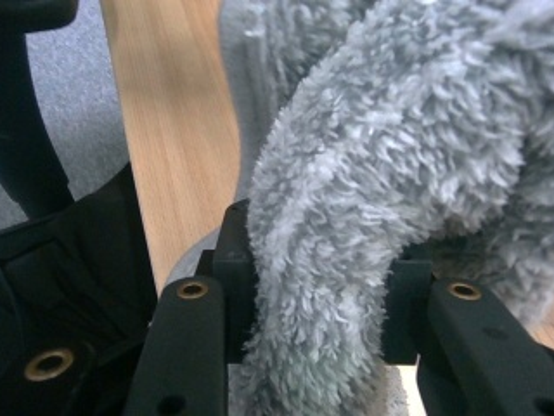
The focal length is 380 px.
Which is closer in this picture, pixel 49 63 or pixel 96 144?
pixel 96 144

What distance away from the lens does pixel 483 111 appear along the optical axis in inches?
2.46

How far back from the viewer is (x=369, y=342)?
75 millimetres

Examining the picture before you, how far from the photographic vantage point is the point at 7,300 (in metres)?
0.257

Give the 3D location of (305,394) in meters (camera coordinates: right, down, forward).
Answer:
(0.006, 0.037, 0.074)

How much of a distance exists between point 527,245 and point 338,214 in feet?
0.131

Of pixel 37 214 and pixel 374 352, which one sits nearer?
pixel 374 352

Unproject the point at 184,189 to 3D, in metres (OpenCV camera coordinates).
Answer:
(-0.054, -0.011, 0.218)

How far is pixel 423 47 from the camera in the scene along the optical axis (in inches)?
2.47

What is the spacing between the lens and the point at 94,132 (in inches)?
39.94

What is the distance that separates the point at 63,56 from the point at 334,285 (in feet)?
4.491

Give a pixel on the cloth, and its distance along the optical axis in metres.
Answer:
(425, 130), 0.064 metres

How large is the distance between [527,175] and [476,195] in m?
0.011

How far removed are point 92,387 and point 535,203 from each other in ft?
0.272

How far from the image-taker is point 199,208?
0.212 meters

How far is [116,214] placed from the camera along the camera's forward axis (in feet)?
0.987

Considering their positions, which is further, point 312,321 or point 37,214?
point 37,214

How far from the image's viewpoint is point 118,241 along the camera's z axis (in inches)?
11.33
